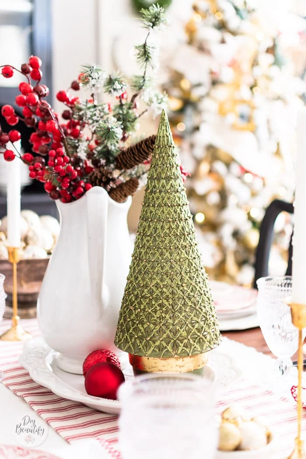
1. With the gripper opened to 1cm, will the pine cone at <136, 154> fit between the fingers?
1. Yes 2. No
2.
2. distance from camera to the white ceramic pitcher at <85, 278>?
1. 171.7cm 2. 110.9cm
2.
3. What's the white taper candle at <14, 201>'s width?
1. 2.0cm 2. 3.0cm 3. 7.2cm 4. 4.7cm
1.
